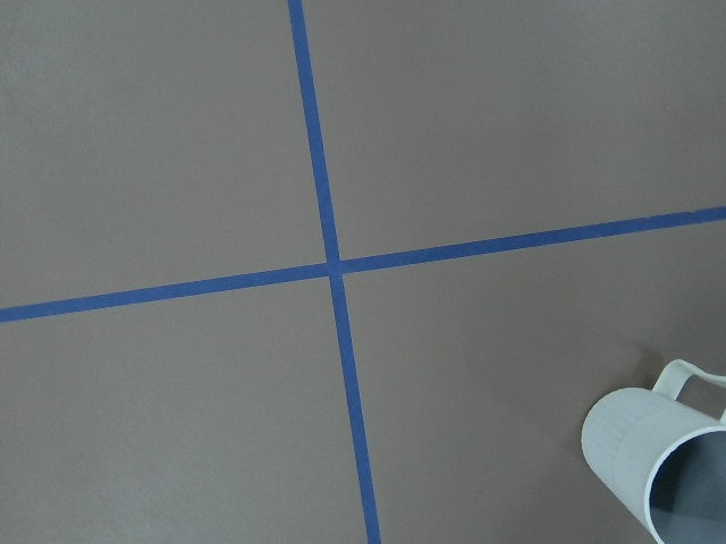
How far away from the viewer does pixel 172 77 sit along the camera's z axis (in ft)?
1.237

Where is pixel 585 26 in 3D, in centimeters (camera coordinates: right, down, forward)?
(16.0, -17.9, 37.9)

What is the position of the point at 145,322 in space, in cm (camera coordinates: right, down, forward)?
(-15.9, 3.5, 38.6)

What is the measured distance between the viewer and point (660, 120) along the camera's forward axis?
1.256ft

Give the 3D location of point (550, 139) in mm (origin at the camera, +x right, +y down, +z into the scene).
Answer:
(136, -98, 383)

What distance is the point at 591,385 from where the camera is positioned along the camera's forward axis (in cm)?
39.3

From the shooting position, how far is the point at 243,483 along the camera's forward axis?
1.292 feet

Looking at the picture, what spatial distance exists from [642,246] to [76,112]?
42.2cm

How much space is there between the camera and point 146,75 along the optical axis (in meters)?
0.377

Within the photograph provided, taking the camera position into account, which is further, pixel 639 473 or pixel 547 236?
pixel 547 236

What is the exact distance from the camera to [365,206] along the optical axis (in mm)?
384

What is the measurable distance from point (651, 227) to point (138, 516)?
1.433 ft

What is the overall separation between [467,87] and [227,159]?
0.593 ft

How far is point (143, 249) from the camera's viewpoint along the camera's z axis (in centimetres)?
38.3

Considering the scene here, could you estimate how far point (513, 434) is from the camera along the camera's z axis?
394 mm

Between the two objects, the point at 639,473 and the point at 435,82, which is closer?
the point at 639,473

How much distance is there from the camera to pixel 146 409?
0.390m

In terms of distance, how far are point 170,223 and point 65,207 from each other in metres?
0.077

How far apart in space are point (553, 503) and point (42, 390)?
0.390 m

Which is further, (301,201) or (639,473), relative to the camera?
(301,201)

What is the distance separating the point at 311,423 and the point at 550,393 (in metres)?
0.179
